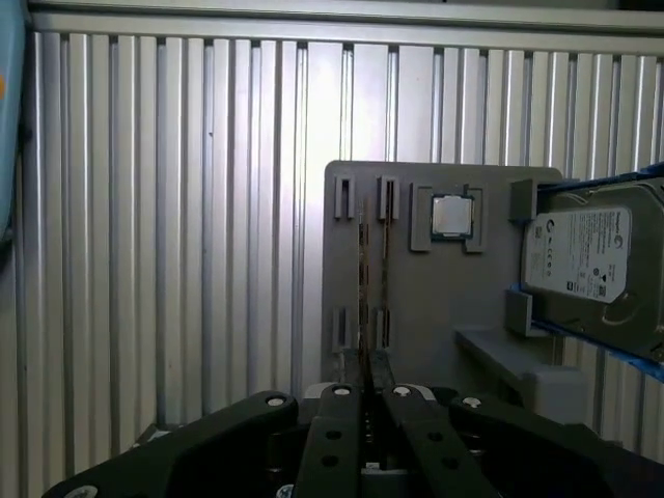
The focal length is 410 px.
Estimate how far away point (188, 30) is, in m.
0.341
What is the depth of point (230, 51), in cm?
34.4
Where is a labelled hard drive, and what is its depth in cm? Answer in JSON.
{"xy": [593, 243], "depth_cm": 26.1}
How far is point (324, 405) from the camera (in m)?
0.109
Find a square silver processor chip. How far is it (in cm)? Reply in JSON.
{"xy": [452, 210], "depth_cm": 33.6}
